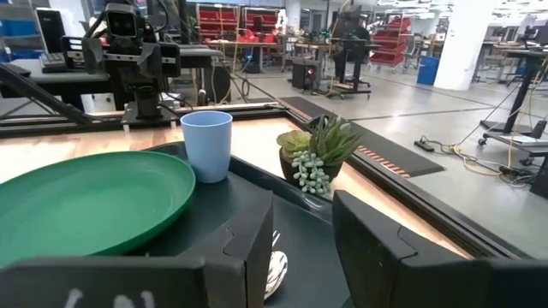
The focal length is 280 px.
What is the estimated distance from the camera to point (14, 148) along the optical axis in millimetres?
547

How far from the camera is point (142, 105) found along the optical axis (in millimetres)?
658

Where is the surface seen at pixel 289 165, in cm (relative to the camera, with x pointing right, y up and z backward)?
(2.4, -1.6, -42.8)

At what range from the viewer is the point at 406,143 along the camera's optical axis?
2.577m

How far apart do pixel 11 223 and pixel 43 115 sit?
0.440m

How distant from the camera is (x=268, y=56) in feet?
13.969

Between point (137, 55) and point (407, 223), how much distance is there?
0.544 m

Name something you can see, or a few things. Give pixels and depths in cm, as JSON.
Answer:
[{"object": "plate", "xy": [86, 205], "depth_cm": 37.5}]

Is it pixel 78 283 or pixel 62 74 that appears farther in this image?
pixel 62 74

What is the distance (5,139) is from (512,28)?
19.417 ft

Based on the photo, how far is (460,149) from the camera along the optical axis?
2.566 meters

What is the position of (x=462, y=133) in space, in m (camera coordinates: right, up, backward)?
(1.974, 0.233, -2.884)

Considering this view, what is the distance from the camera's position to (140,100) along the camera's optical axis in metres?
0.653

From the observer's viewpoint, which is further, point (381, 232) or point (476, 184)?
point (476, 184)

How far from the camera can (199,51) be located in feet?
3.333

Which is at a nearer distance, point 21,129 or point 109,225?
point 109,225

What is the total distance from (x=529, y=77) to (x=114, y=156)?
135.60 inches

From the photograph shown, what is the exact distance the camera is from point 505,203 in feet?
6.000
